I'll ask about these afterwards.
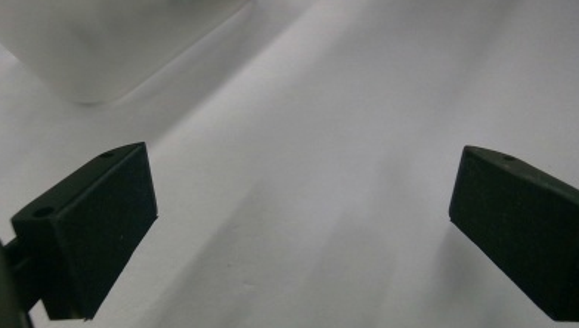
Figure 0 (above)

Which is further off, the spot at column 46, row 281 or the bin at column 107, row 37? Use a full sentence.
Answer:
Of the spot at column 46, row 281 and the bin at column 107, row 37, the one farther from the camera is the bin at column 107, row 37.
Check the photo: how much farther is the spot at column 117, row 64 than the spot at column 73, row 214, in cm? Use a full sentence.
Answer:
The difference in camera distance, the spot at column 117, row 64 minus the spot at column 73, row 214, is 9.3 cm.
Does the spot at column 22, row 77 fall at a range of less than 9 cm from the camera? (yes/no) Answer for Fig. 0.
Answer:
no
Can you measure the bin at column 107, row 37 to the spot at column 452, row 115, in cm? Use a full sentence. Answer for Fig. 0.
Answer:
The real-world distance between the bin at column 107, row 37 and the spot at column 452, row 115 is approximately 15.9 cm.
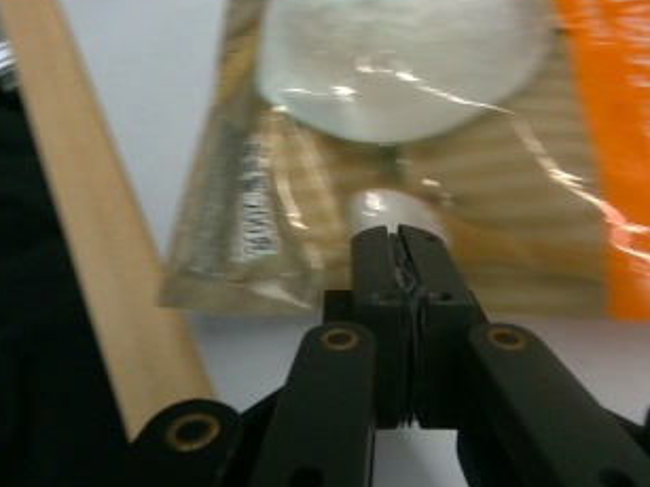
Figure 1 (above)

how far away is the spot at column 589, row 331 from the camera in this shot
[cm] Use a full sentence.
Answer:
The distance from the camera to the spot at column 589, row 331 is 12.3 cm.
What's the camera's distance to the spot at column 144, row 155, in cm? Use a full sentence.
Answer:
The distance from the camera to the spot at column 144, row 155 is 17.5 cm.
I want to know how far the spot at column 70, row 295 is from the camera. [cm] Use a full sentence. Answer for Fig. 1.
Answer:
The range from the camera to the spot at column 70, row 295 is 20.8 cm.
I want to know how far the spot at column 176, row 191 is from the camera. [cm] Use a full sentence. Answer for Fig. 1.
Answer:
Seen from the camera, the spot at column 176, row 191 lies at a depth of 16.8 cm.
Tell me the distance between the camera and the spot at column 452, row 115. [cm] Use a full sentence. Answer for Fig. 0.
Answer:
The distance between the lens and the spot at column 452, row 115 is 14.7 cm.
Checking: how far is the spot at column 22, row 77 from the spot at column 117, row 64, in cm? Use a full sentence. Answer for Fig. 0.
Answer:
The actual distance between the spot at column 22, row 77 and the spot at column 117, row 64 is close to 7.5 cm.
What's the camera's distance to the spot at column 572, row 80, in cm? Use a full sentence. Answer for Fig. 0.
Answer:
The depth of the spot at column 572, row 80 is 15.3 cm.
